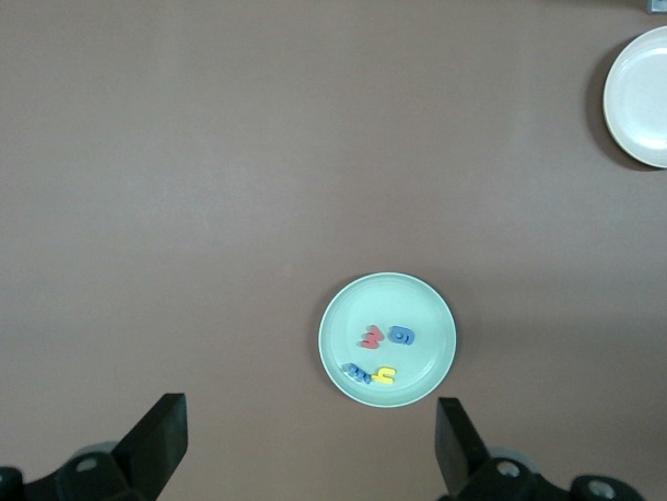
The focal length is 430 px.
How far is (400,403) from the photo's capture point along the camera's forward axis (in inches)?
24.12

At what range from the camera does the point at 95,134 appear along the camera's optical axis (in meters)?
0.623

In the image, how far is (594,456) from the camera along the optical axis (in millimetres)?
643

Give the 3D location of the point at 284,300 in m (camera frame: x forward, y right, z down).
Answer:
(0.633, -0.072, 0.074)

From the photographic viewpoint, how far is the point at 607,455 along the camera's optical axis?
0.643 metres

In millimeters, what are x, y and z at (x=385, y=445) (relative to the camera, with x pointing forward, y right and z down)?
(642, 80, 300)

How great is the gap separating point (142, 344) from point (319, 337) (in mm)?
270

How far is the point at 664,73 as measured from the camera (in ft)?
2.005

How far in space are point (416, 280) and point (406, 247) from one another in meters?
0.053

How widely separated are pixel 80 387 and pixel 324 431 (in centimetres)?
37.7

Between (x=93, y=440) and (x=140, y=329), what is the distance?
0.189 metres

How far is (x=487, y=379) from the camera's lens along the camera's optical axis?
2.089 feet

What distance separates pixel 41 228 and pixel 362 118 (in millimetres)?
502

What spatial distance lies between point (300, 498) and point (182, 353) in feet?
0.947

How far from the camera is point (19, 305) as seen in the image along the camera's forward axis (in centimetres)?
63.4

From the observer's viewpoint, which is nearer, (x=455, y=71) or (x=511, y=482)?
(x=511, y=482)

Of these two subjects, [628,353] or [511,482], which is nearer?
[511,482]

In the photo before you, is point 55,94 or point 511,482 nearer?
point 511,482

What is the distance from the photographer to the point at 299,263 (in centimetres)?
63.1

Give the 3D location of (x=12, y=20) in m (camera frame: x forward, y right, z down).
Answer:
(0.617, -0.459, -0.329)

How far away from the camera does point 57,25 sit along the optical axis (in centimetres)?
61.7
